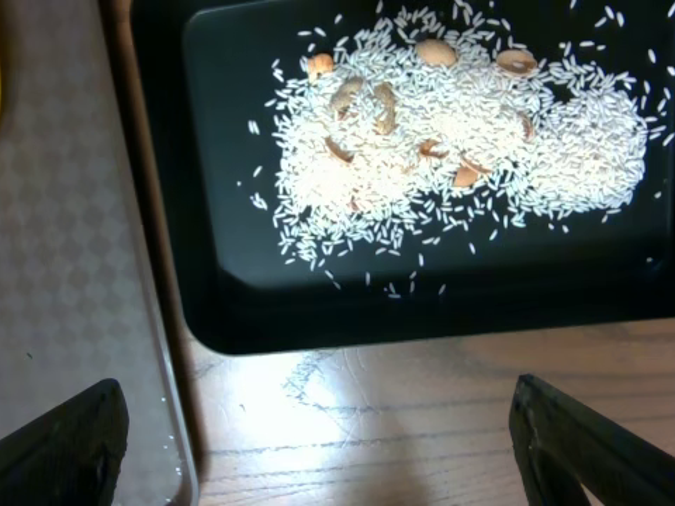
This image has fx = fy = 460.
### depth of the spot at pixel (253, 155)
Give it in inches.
Relative to the camera, the spot at pixel (253, 155) sits at a depth of 9.7 in.

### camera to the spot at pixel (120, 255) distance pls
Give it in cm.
In this image, the depth of the spot at pixel (120, 255) is roughly 26.0 cm.

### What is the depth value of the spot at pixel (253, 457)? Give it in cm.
The spot at pixel (253, 457) is at a depth of 28.9 cm.

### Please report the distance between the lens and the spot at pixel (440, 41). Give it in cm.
The camera sees the spot at pixel (440, 41) at a depth of 23.2 cm.

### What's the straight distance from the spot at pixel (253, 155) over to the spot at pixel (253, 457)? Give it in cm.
The 3D distance between the spot at pixel (253, 155) and the spot at pixel (253, 457) comes to 19.0 cm.

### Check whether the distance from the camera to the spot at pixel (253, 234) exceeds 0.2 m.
Yep

